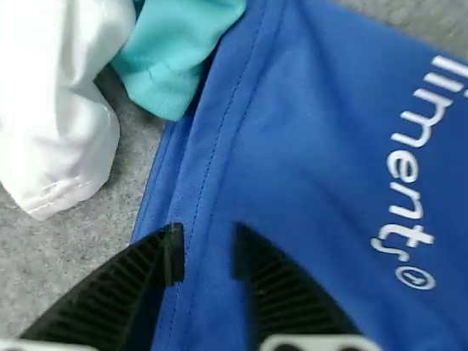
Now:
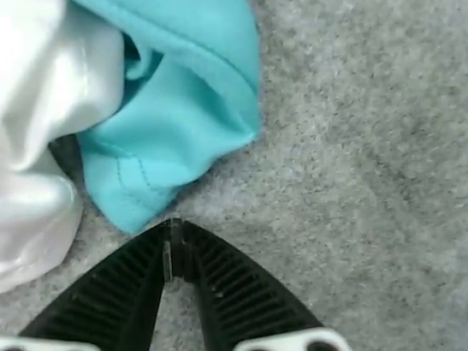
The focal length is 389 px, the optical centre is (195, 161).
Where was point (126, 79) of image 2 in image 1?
[134, 0]
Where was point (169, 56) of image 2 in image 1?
out of view
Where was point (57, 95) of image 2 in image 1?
[87, 21]
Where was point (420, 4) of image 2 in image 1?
out of view
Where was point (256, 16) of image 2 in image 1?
out of view
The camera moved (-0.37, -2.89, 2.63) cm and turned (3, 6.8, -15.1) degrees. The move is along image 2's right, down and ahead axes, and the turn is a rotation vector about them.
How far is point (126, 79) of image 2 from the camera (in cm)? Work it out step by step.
Match in image 1: (134, 0)
Lens distortion: small
Corrected for the turn = (134, 0) rotated by (-3, -6.8, 15.1) degrees = (130, 4)
Disparity in y = 4 - 79 = -75 px
Pixels from centre = 4 - 161 = -157 px
Depth = (focal length * move down - pixels from centre * move ahead) / disparity = (389 * (-2.89) - (-157) * 2.63) / (-75) = (-1124.21 - (-412.91)) / (-75) = -711.3 / (-75) = 9.5 cm
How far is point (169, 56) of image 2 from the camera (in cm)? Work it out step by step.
Match in image 1: out of view, so can't triangulate
Estimated depth ≈ 8.6 cm
